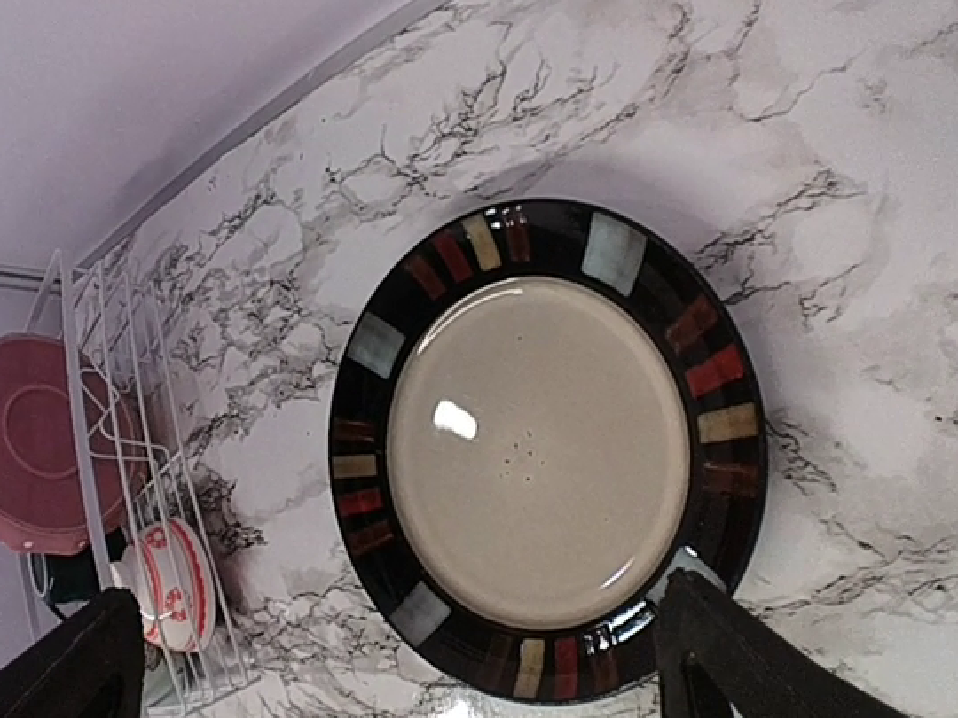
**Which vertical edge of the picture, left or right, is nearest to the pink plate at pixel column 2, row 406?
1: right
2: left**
2: left

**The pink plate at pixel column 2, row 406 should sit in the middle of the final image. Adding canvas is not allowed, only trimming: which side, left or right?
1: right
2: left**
1: right

